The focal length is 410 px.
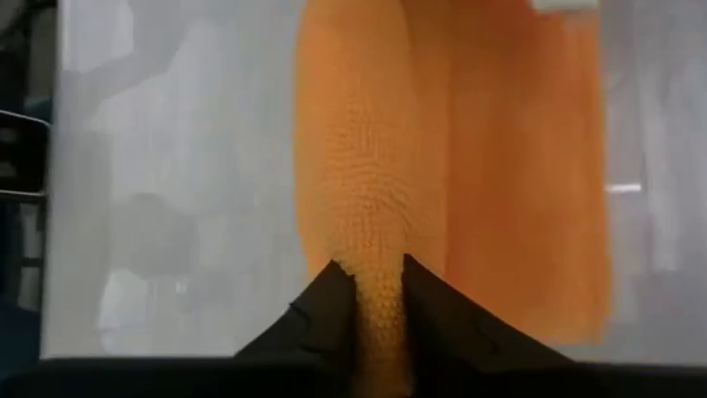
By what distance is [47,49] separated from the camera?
238 millimetres

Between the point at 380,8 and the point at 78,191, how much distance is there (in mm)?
199

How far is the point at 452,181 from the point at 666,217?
0.196 feet

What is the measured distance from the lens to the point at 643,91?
0.12 meters

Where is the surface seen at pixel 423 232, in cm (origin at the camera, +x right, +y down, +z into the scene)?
(1.8, 0.9, 10.9)

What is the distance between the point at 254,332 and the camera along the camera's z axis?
0.555ft

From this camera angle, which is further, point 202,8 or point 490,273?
point 202,8

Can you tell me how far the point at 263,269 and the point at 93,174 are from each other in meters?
0.12

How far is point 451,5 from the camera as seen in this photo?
139 millimetres

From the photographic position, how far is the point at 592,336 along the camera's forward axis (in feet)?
0.39

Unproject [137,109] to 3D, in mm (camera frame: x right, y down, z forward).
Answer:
(-113, -47, 210)

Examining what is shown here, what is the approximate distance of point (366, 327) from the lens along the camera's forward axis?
0.08m

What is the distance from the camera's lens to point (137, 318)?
196 millimetres

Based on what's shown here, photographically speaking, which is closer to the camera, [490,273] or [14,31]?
[490,273]

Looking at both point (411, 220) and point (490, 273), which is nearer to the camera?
point (411, 220)

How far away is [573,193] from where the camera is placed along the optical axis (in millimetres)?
123

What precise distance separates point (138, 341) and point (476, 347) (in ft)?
0.61

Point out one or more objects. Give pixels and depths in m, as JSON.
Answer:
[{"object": "towel", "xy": [366, 228], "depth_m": 0.094}]
